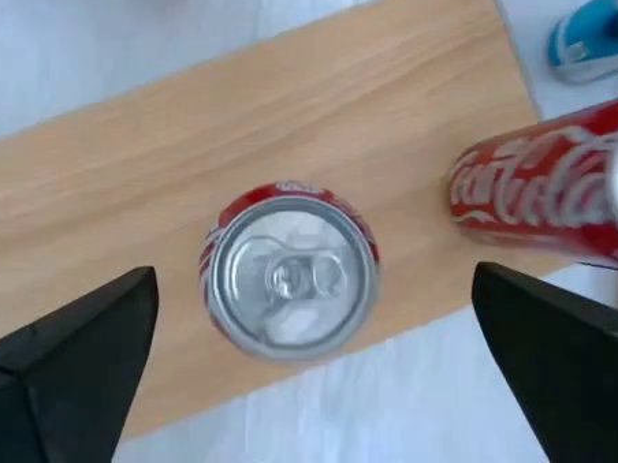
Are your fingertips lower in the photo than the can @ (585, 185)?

Yes.

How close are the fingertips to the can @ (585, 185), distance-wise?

About 12.4 cm.

